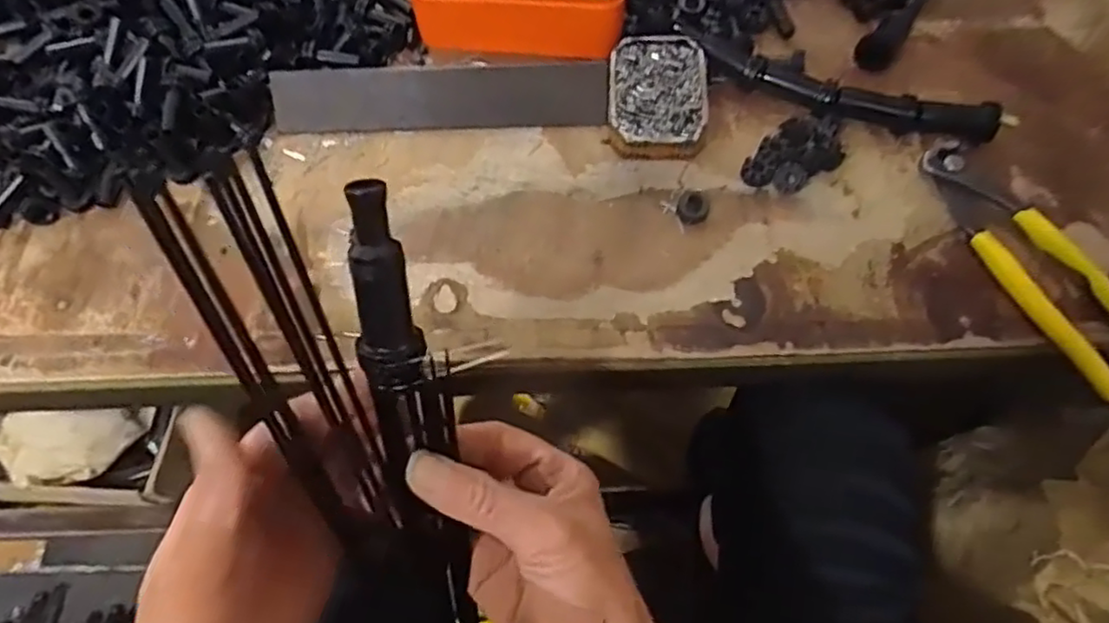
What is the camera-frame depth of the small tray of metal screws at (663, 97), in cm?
44.3
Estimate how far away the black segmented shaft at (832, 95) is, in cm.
43.4
